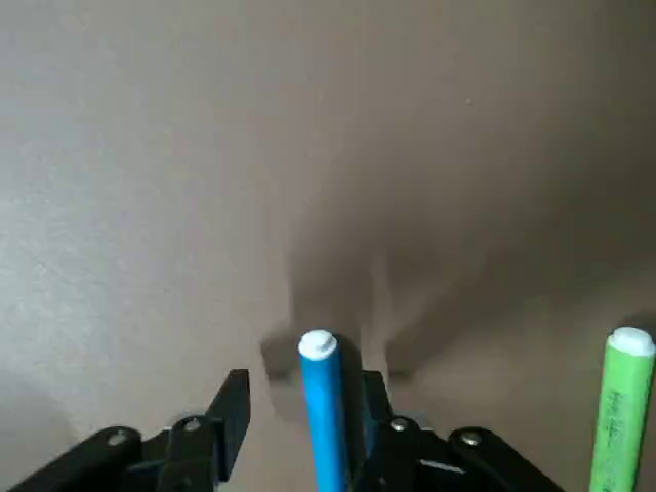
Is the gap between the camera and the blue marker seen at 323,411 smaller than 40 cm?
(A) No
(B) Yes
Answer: B
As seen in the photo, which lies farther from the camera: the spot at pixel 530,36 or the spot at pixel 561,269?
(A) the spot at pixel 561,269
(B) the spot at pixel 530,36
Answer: A
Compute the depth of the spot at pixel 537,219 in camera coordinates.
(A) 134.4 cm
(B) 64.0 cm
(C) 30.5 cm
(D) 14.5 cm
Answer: D
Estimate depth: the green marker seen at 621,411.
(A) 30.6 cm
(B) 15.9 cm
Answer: B
